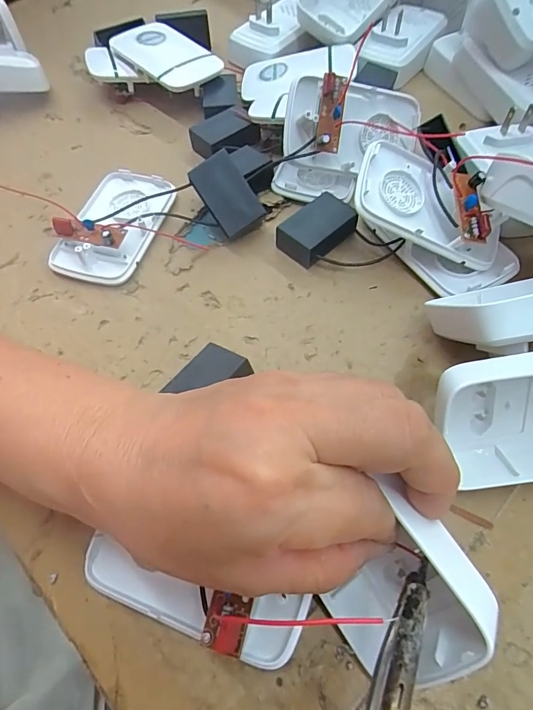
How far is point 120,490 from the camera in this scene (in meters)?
0.138

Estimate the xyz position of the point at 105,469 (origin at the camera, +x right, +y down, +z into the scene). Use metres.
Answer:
(-0.055, 0.039, 0.142)

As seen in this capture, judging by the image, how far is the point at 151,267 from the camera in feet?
0.905

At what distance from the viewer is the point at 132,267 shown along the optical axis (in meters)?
0.272

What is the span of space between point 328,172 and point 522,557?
0.828 feet

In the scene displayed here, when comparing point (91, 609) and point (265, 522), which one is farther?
point (91, 609)

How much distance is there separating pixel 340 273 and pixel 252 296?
5.9 centimetres

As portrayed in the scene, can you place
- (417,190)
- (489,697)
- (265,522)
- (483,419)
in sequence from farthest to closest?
(417,190), (483,419), (489,697), (265,522)

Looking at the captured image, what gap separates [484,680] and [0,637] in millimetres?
267

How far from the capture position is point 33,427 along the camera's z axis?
151mm

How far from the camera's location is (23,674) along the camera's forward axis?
0.249 m

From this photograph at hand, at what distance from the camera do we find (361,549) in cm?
15.1

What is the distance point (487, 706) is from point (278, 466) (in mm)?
142

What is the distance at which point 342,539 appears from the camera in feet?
0.404

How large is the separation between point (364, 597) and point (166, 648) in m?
0.085

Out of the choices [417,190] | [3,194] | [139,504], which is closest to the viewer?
[139,504]

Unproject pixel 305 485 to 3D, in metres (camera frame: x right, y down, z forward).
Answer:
(0.011, 0.037, 0.117)

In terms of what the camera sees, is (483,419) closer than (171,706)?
No

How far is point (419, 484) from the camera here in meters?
0.135

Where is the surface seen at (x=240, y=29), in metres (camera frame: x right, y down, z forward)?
(-0.024, -0.297, 0.382)

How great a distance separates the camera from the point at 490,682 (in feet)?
0.543

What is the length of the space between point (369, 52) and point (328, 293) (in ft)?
0.789

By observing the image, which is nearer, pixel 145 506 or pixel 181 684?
pixel 145 506
